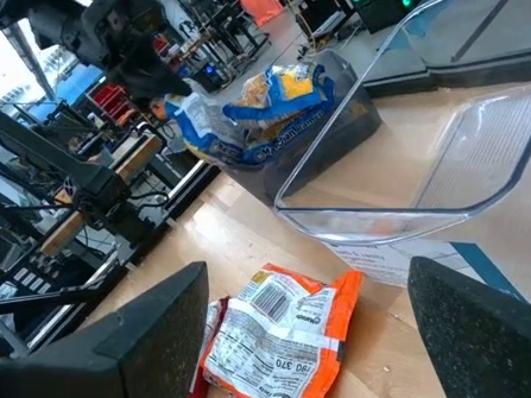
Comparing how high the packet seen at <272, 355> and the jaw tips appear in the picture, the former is lower.
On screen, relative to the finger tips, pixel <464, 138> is higher.
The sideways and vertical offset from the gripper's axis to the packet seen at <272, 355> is 1 centimetre left and 14 centimetres down.
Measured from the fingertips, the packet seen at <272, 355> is 19 centimetres away.
